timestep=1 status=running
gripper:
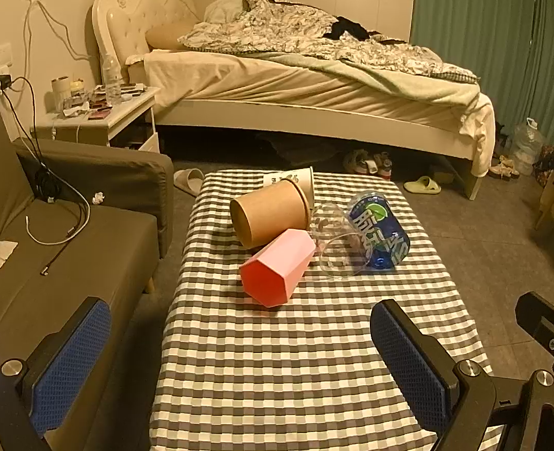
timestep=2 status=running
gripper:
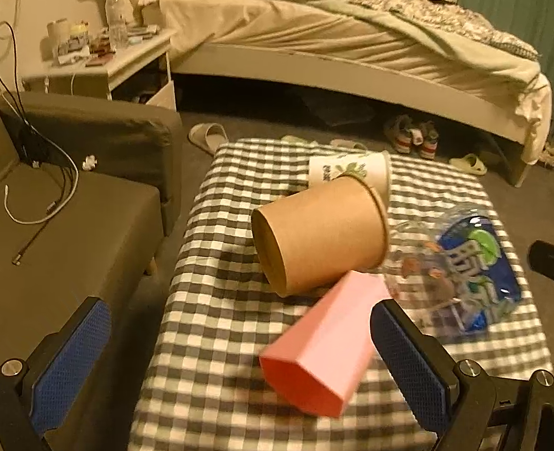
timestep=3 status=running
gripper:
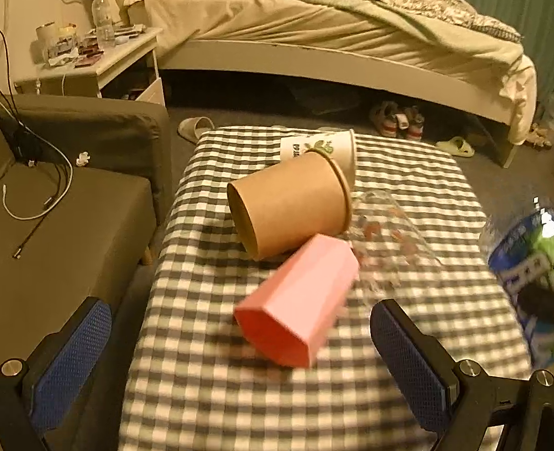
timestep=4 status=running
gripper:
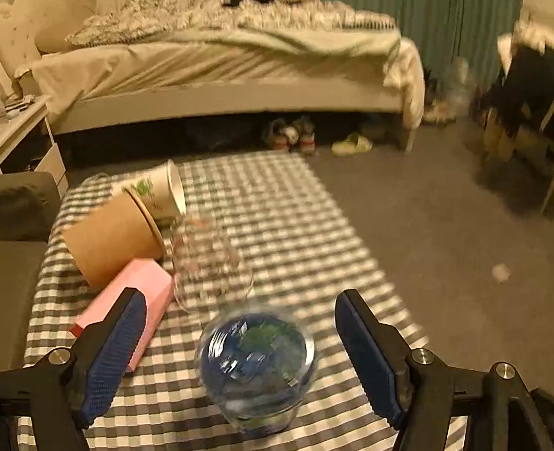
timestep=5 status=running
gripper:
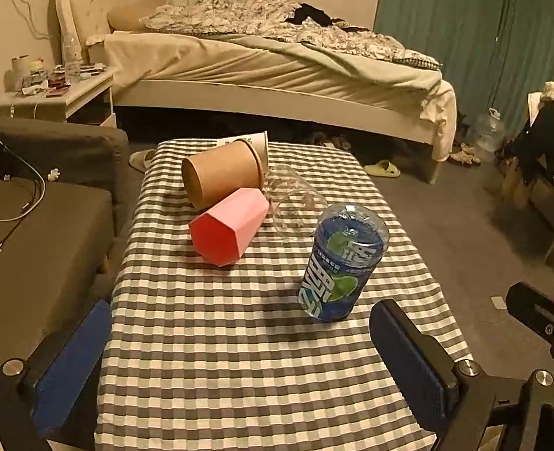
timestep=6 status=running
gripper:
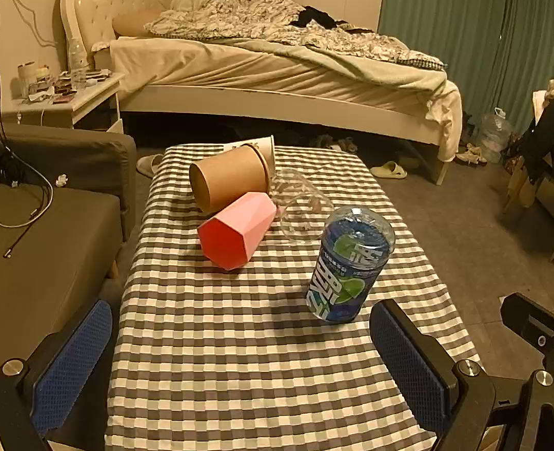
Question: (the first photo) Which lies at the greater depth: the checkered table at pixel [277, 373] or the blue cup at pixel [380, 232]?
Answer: It would be the blue cup.

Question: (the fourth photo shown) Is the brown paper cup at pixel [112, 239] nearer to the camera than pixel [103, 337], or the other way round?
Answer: Should be pixel [103, 337].

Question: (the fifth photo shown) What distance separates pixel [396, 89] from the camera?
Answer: Roughly 139.6 cm.

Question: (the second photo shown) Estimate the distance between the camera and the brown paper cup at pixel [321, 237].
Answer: The camera is 22.3 cm from the brown paper cup at pixel [321, 237].

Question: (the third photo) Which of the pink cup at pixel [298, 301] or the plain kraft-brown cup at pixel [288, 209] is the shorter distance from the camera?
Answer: the pink cup

